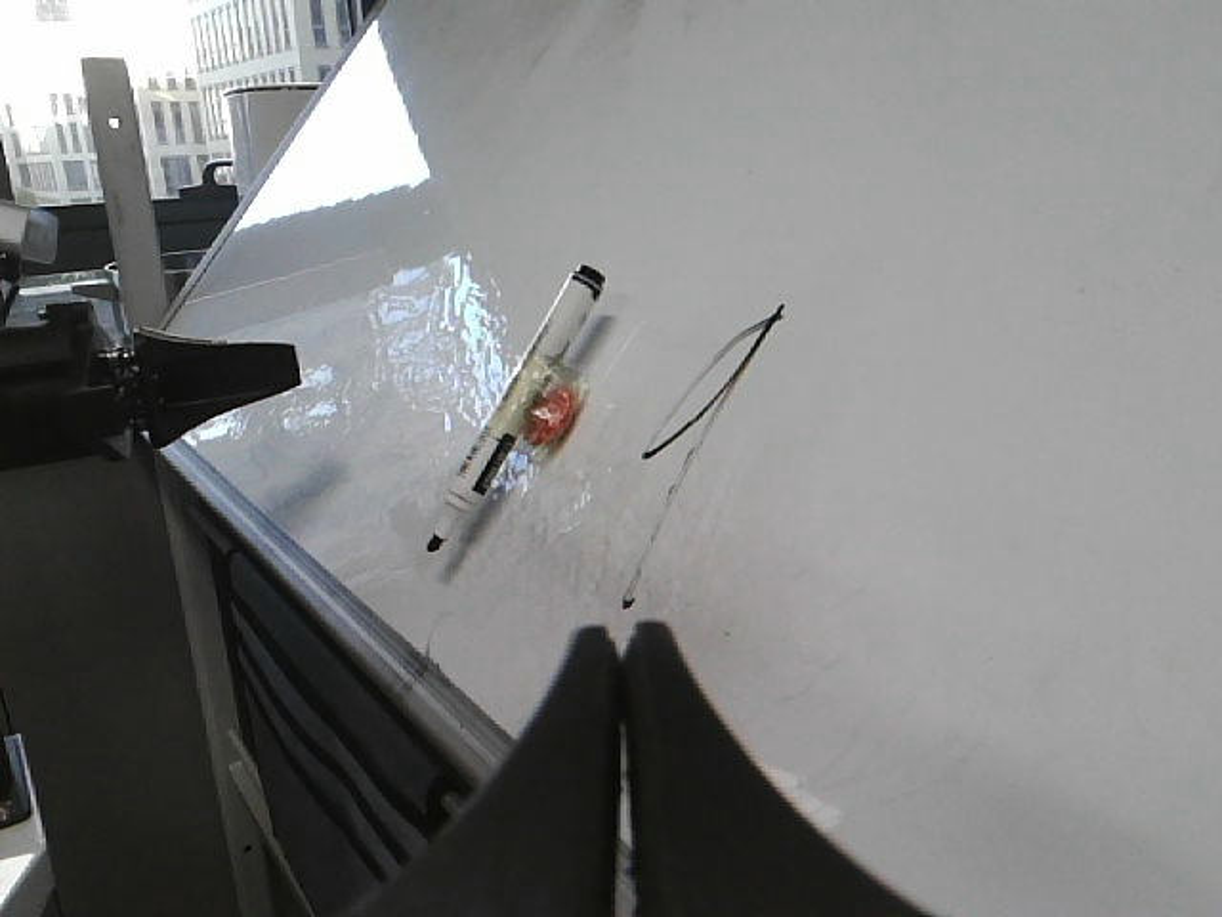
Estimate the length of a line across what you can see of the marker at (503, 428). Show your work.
Physical span ≈ 14.7 cm
Opposite edges: (433, 551), (594, 269)
Span in pixels = √((594 - 433)² + (551 - 269)²) = 325 px
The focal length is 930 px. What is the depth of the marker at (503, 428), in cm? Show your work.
Distance from the camera = focal length × physical span / span in pixels = 930 × 14.7 / 325 = 42.1 cm
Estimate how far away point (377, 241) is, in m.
0.646
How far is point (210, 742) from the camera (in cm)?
101.9
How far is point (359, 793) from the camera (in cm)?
49.0
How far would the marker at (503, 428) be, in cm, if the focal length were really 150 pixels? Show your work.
Distance from the camera = focal length × physical span / span in pixels = 150 × 14.7 / 325 = 6.8 cm
